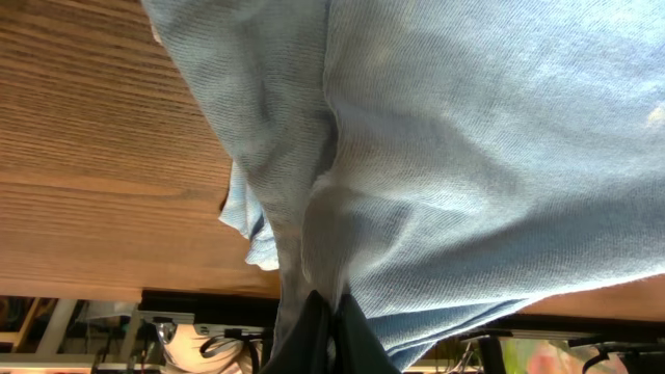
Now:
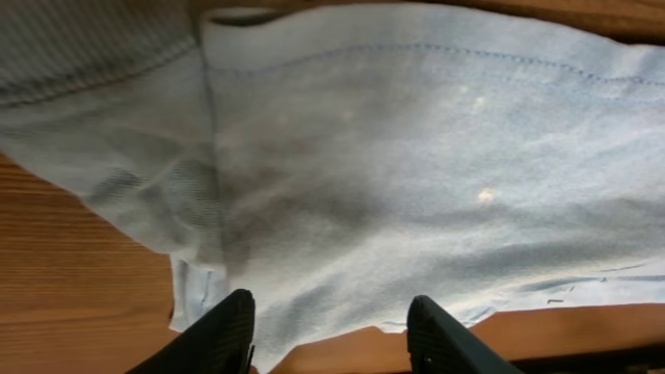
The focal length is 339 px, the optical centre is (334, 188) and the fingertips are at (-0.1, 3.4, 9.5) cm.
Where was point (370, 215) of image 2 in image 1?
[500, 106]
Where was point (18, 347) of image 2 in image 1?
[71, 216]
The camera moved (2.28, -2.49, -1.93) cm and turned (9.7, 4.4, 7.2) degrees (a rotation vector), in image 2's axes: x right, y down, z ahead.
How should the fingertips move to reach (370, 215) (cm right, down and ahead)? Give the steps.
Match in image 1: (500, 106)
Lens distortion: small
With the camera's turn undone = (500, 106) rotated by (-9.7, -4.4, -7.2) degrees = (457, 149)
Disparity in x = 457 - 370 = 87 px
Pixels from centre = 457 - 334 = 123 px
Depth = (focal length * move right - pixels from centre * move ahead) / disparity = (339 * 2.28 - 123 * (-1.93)) / 87 = (772.92 - (-237.39)) / 87 = 1010.31 / 87 = 11.6 cm
Right of the camera = (x - centre x) * depth / focal length = (370 - 334) * 11.6 / 339 = 1.2 cm
Down from the camera = (y - centre y) * depth / focal length = (215 - 188) * 11.6 / 339 = 0.9 cm
From the fingertips = (right, down, depth) - fingertips = (1.2, 0.9, 11.6) - (-0.1, 3.4, 9.5) = (1.3, -2.5, 2.1) cm
Is that point where the fingertips would close? no
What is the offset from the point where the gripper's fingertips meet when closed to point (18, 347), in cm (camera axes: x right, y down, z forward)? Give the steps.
Match in image 1: (71, 216)
Lens distortion: small
With the camera's turn undone = (71, 216) rotated by (-9.7, -4.4, -7.2) degrees = (25, 318)
Disparity in y = 318 - 347 = -29 px
Pixels from centre = 318 - 188 = 130 px
Depth = (focal length * move down - pixels from centre * move ahead) / disparity = (339 * (-2.49) - 130 * (-1.93)) / (-29) = (-844.11 - (-250.9)) / (-29) = -593.21 / (-29) = 20.5 cm
Right of the camera ~ -19.3 cm
Down from the camera ~ 9.7 cm
From the fingertips = (right, down, depth) - fingertips = (-19.3, 9.7, 20.5) - (-0.1, 3.4, 9.5) = (-19.2, 6.3, 11.0) cm
Is that point where the fingertips would close? no
